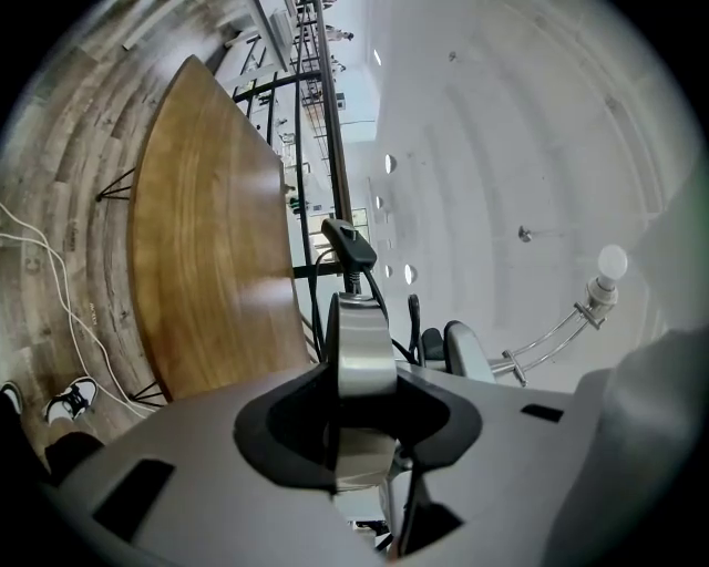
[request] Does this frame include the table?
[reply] yes
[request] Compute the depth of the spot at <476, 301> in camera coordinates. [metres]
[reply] 3.29 m
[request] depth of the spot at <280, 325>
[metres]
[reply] 0.54 m
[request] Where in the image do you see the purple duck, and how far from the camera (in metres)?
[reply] not in view
